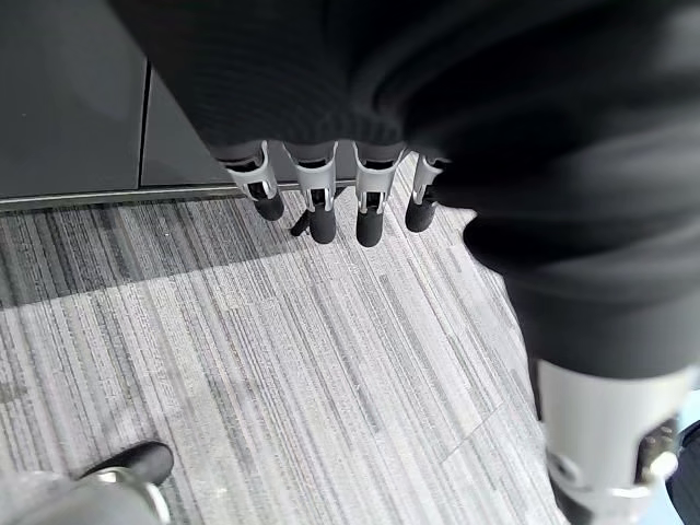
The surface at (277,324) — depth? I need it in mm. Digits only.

665

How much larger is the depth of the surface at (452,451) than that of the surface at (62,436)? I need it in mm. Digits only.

309

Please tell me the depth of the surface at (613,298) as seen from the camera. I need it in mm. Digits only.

60

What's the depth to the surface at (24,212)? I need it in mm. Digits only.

523

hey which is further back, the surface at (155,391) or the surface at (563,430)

surface at (155,391)

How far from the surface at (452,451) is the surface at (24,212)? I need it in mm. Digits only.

895

